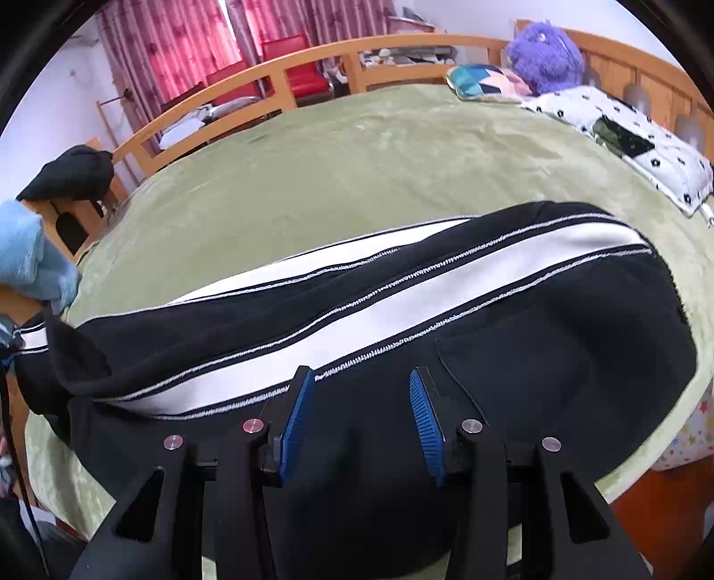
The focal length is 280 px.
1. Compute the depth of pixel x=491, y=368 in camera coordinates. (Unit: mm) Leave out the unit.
161
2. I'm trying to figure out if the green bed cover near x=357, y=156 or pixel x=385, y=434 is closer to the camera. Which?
pixel x=385, y=434
